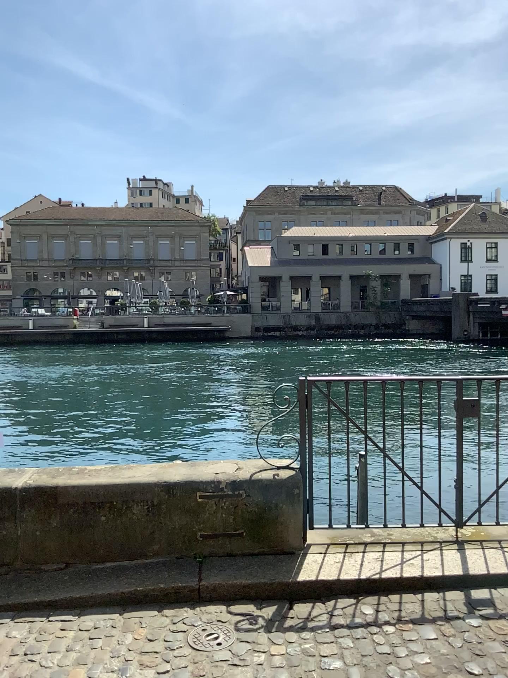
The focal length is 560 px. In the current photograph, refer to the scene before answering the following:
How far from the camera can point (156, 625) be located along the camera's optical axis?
2.79 metres

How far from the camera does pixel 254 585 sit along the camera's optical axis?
3.07 metres

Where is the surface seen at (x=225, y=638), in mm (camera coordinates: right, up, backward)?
(-141, -1407, -2635)

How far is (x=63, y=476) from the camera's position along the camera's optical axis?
3.40m

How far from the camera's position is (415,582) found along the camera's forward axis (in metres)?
3.06

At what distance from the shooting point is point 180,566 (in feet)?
10.8

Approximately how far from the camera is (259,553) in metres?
3.41

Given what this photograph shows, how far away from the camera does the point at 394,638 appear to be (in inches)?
102

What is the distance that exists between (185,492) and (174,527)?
0.22m

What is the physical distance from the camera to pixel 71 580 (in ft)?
10.5

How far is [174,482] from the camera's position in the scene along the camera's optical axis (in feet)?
11.2

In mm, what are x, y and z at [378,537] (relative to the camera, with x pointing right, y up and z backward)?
(787, -1279, -3596)

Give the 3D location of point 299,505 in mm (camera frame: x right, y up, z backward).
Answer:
(271, -1039, -3471)

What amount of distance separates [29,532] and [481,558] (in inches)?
104
